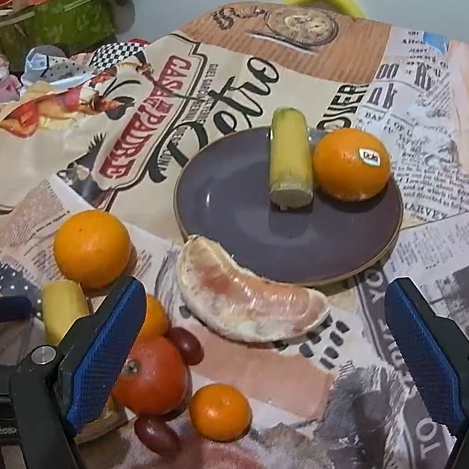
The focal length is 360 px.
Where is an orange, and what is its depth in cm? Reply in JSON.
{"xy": [350, 164], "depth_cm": 27.8}
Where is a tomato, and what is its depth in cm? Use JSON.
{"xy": [153, 375], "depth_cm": 16.5}
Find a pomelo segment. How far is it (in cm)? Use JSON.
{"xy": [251, 300], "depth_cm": 21.9}
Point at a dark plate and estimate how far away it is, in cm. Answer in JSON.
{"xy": [251, 226], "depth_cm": 29.1}
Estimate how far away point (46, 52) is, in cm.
63.4
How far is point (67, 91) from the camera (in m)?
0.392
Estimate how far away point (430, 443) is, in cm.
16.2
